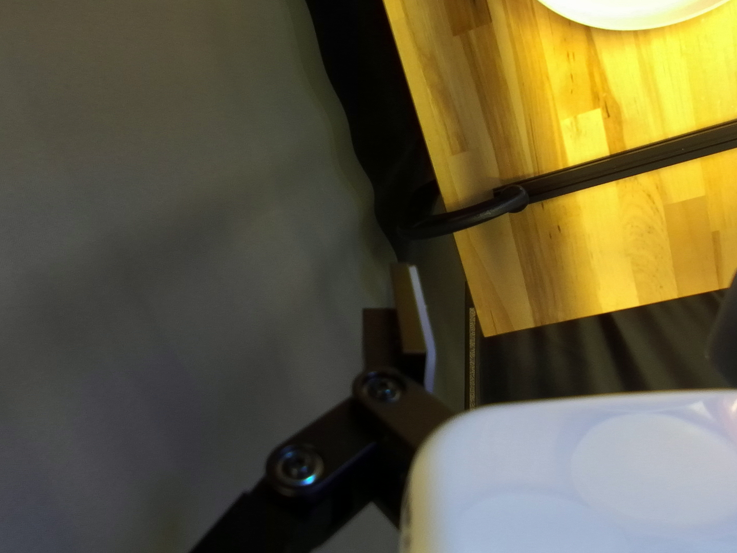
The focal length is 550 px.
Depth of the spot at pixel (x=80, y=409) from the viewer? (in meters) Its depth is about 0.255 meters.
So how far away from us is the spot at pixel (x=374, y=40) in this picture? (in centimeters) It's about 50.4 centimeters away.
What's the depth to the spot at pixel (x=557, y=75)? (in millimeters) Depth: 489 millimeters.
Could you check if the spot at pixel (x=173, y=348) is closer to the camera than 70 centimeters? yes
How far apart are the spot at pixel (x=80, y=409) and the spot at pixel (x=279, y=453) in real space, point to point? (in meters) Around 0.203 meters, point to point.
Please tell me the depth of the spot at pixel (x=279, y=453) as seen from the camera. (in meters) The depth is 0.096 meters.
